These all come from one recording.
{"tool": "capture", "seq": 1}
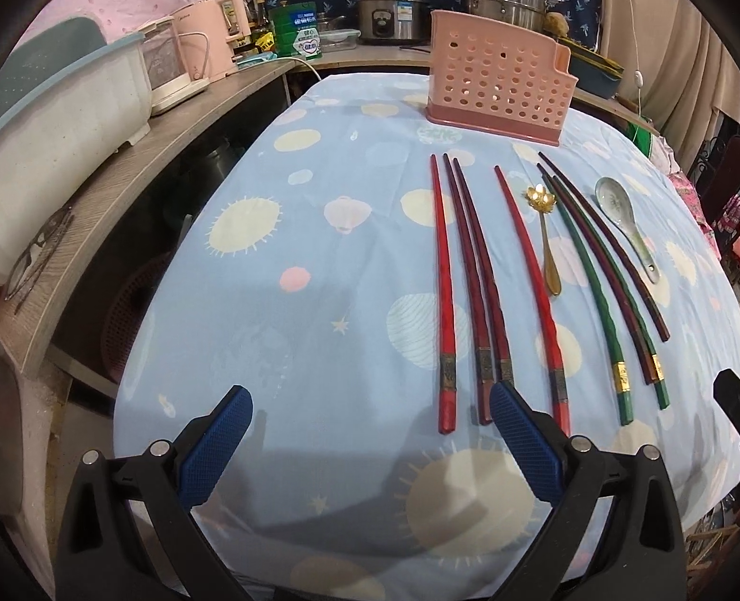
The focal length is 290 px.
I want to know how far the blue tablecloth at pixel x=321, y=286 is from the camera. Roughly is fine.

approx. 17 centimeters

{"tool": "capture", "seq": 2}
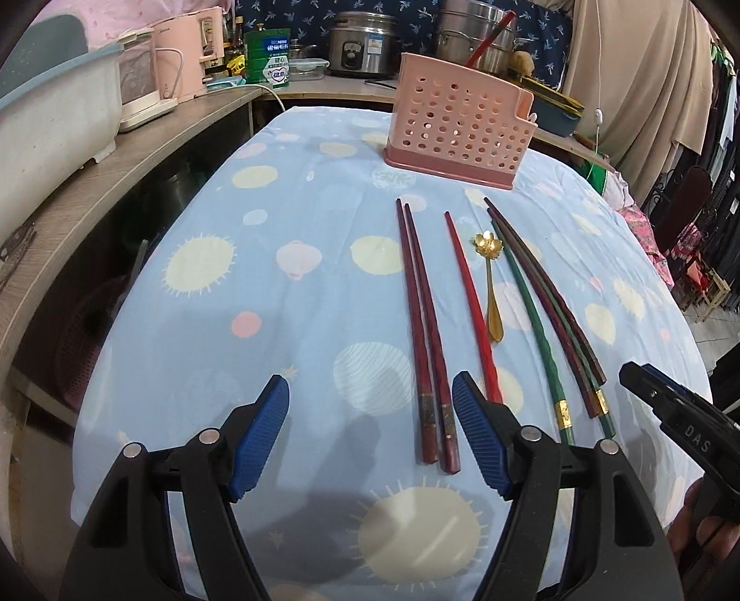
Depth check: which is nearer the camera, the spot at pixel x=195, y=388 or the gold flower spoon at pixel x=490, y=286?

the spot at pixel x=195, y=388

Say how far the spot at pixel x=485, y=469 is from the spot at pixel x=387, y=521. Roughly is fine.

approx. 7 centimeters

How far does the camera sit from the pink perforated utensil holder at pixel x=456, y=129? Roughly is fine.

approx. 29 centimeters

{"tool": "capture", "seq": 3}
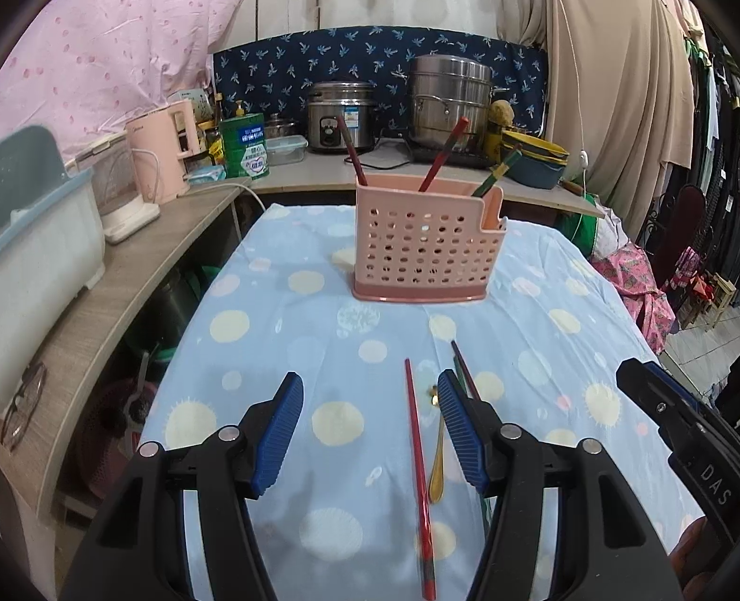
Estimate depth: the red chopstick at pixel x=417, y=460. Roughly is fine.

approx. 22 centimeters

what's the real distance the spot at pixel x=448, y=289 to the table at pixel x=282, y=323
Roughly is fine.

approx. 21 centimeters

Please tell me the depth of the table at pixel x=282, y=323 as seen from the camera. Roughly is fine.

approx. 33 centimeters

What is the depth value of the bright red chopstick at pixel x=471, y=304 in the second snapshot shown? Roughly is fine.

approx. 21 centimeters

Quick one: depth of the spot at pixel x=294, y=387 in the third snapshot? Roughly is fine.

approx. 11 centimeters

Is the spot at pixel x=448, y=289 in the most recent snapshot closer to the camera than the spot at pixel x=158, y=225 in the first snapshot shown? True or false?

true

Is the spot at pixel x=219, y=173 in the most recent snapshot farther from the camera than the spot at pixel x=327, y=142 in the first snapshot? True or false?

true

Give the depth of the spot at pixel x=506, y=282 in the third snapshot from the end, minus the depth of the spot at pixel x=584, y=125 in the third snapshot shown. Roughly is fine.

-65 centimeters

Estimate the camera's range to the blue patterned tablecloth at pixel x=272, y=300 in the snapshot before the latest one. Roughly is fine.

approx. 19 centimeters

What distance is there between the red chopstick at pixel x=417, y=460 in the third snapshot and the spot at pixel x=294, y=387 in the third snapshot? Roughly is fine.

approx. 17 centimeters

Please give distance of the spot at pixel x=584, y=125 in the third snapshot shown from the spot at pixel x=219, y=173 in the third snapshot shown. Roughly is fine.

approx. 140 centimeters

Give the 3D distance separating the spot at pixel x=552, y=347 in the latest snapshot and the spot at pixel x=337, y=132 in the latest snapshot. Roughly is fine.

approx. 86 centimeters

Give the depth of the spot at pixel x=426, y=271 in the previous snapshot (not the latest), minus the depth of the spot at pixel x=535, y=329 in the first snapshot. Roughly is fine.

7 centimeters

